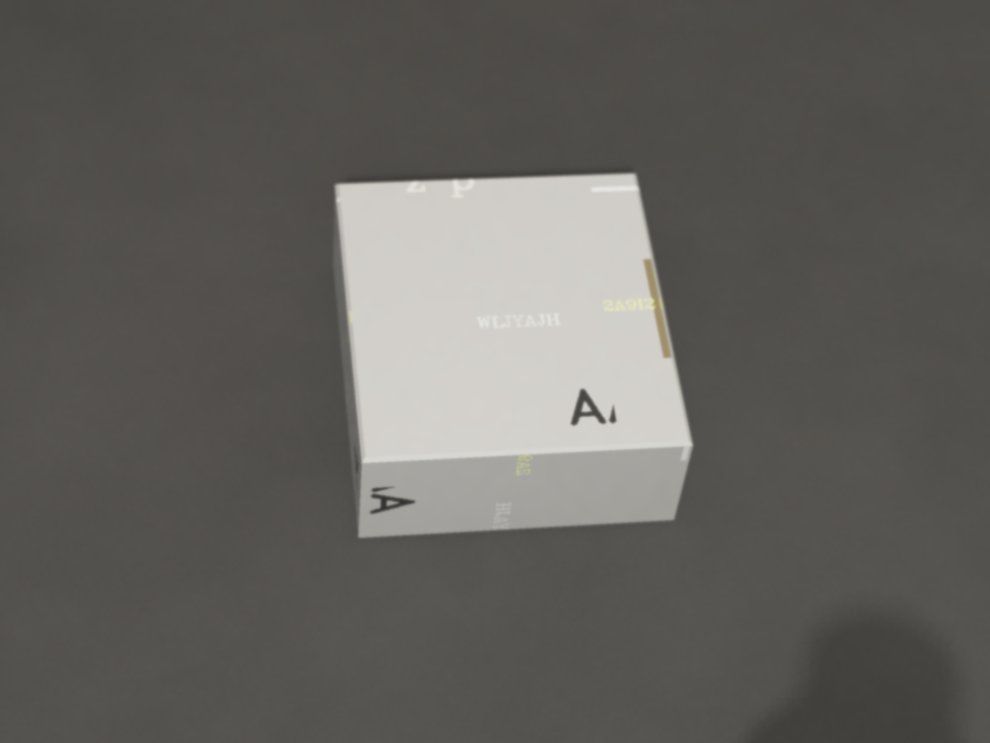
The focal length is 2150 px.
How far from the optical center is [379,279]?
1.554 ft

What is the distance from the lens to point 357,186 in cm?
49.0

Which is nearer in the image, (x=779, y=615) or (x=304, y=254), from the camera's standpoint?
(x=779, y=615)

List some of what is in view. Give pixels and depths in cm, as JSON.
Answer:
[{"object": "box", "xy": [505, 356], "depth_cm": 46.3}]

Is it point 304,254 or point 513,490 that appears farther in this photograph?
point 304,254

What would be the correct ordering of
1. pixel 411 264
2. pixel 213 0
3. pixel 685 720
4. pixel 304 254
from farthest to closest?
1. pixel 213 0
2. pixel 304 254
3. pixel 411 264
4. pixel 685 720

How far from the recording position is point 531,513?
0.47 m

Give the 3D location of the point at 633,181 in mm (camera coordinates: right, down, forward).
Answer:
(32, -44, 497)

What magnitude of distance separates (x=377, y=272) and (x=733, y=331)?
91 millimetres

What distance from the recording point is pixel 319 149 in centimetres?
53.6

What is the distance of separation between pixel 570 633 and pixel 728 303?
0.10 metres

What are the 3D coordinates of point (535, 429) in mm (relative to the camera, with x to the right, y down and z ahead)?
(9, 12, 452)

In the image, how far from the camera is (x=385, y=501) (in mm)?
457

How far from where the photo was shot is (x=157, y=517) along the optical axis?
46.7cm

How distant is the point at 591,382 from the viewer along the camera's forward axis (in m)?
0.46

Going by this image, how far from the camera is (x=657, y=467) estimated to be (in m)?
0.46

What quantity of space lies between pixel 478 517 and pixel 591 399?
3.6 centimetres

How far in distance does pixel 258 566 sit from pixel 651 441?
3.47 inches
